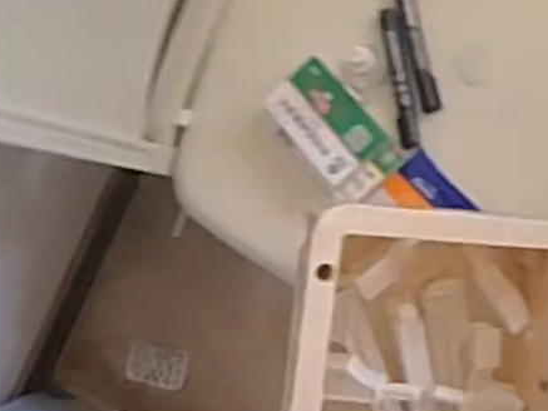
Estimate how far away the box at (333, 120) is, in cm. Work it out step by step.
Endpoints: (280, 82), (378, 187)
Real size ≈ 13.1 cm
Apparent size = √((378 - 280)² + (187 - 82)²) = 144 px
Focal length ≈ 990 px
Depth = focal length × real size / apparent size = 990 × 13.1 / 144 = 90.1 cm
